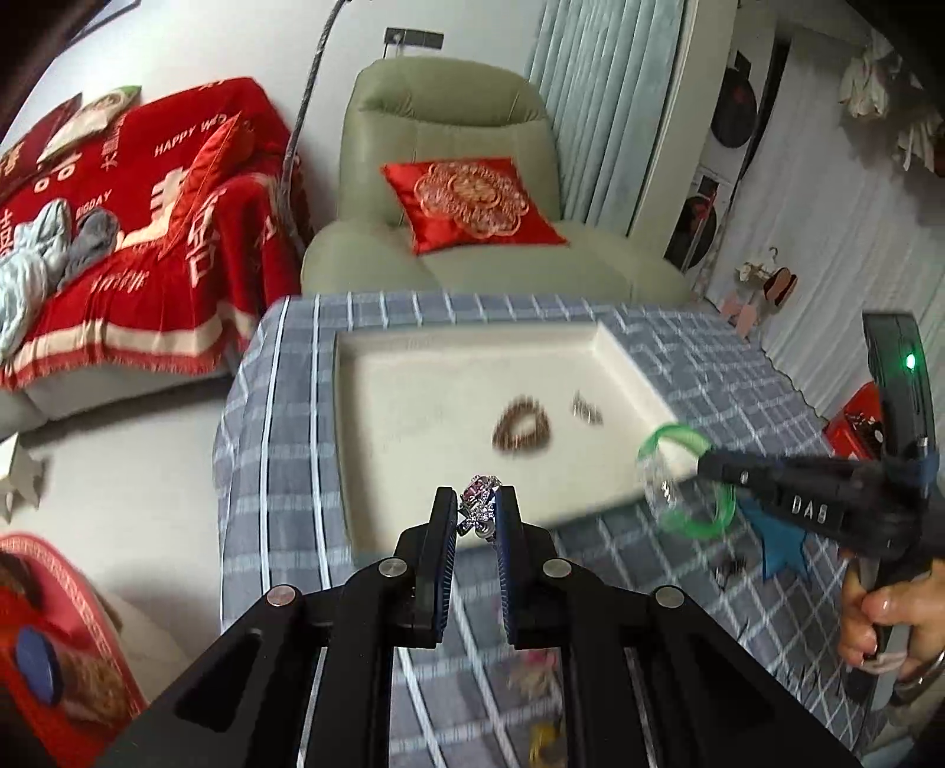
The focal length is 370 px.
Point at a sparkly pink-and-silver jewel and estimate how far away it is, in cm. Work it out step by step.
Location: (481, 501)
Edges: (474, 533), (482, 475)
Apparent size = √((482 − 474)² + (533 − 475)²) = 59 px
Actual size ≈ 2.1 cm
Depth = focal length × actual size ÷ apparent size = 370 × 2.1 ÷ 59 = 13.2 cm
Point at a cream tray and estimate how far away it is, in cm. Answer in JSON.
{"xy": [365, 378], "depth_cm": 31.5}
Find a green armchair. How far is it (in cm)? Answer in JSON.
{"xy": [448, 108], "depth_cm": 89.6}
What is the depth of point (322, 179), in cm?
117.6
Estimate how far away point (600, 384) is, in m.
0.366
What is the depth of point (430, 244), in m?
0.792
